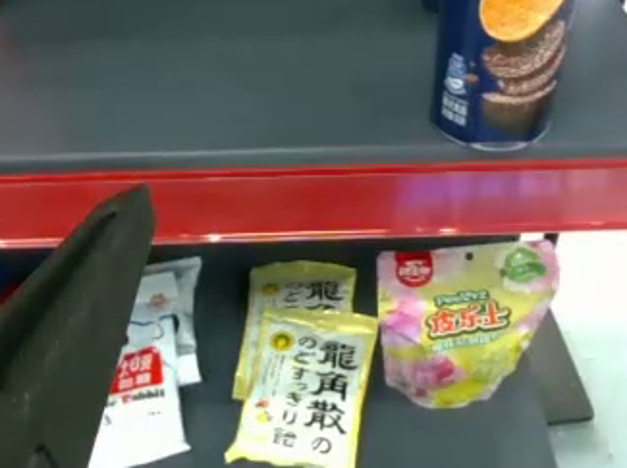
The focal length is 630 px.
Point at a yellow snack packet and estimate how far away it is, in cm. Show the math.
Pixel: (298, 432)
Edge pixels: (290, 465), (315, 313)
Size in the image = sqrt((315 - 290)**2 + (465 - 313)**2) = 154 px
Real size ~ 17.5 cm
Depth = focal length * real size / size in the image = 630 * 17.5 / 154 = 71.6 cm
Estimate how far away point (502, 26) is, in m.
0.282
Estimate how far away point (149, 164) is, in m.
0.328
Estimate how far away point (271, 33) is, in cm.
43.3
